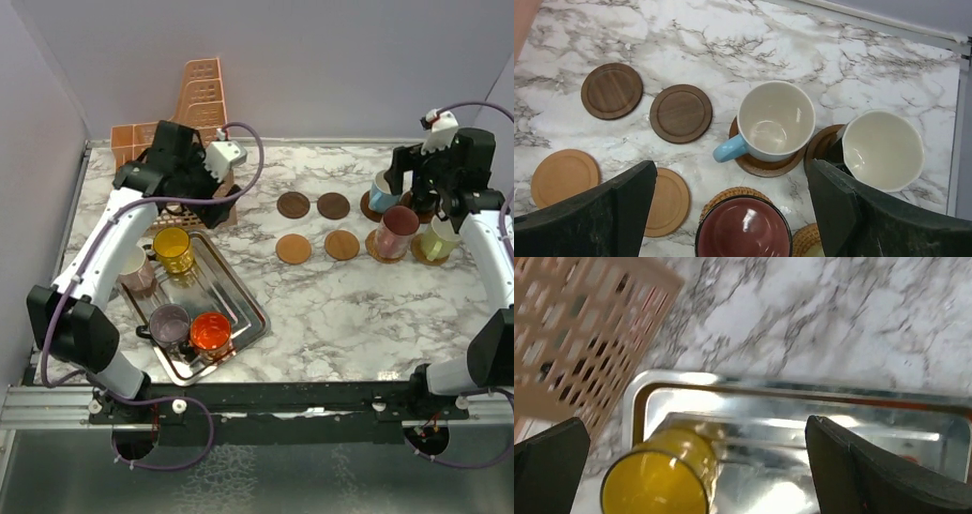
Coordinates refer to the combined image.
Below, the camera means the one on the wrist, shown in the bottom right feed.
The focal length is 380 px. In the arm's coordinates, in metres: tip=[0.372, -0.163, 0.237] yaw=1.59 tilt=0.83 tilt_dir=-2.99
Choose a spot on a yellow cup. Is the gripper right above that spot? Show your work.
Yellow cup: at (658, 499)
Where the gripper would land: (735, 385)
Error right in the picture ≈ -0.060 m
Error up in the picture ≈ -0.091 m
Picture right, in the arm's axes = (cos(yaw), sin(yaw)) = (cos(1.59), sin(1.59)) = (-0.019, 1.000)
Picture up, in the arm's axes = (-sin(yaw), cos(yaw)) = (-1.000, -0.019)
Move = error right · picture right + error up · picture up = -0.060 · (-0.019, 1.000) + (-0.091) · (-1.000, -0.019) = (0.092, -0.058) m
New position = tip + move = (0.372, -0.163) + (0.092, -0.058) = (0.464, -0.221) m
Distance to move = √(0.092² + (-0.058)²) = 0.109 m
Lined up (within 0.02 m)? 0.109 ≥ 0.02, so no
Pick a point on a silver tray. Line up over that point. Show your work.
Silver tray: at (788, 387)
Where the gripper would land: (735, 385)
Error right in the picture ≈ 0.049 m
Error up in the picture ≈ -0.001 m
Picture right, in the arm's axes = (cos(yaw), sin(yaw)) = (cos(1.59), sin(1.59)) = (-0.019, 1.000)
Picture up, in the arm's axes = (-sin(yaw), cos(yaw)) = (-1.000, -0.019)
Move = error right · picture right + error up · picture up = 0.049 · (-0.019, 1.000) + (-0.001) · (-1.000, -0.019) = (0.000, 0.049) m
New position = tip + move = (0.372, -0.163) + (0.000, 0.049) = (0.372, -0.114) m
Distance to move = √(0.000² + 0.049²) = 0.049 m
Lined up already (within 0.02 m)? 0.049 ≥ 0.02, so no
